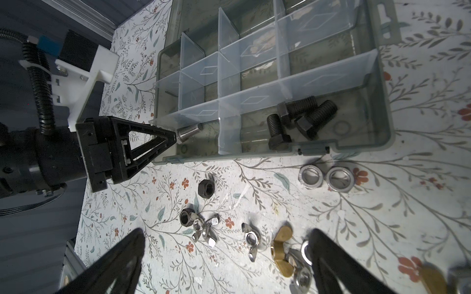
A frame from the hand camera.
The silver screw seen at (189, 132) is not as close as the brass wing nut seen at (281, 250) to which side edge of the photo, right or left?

right

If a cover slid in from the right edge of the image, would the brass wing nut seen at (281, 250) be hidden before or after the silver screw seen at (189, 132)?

before

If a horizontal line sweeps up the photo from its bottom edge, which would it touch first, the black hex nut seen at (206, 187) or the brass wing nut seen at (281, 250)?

the brass wing nut

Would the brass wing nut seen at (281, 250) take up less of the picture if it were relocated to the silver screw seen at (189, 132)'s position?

yes

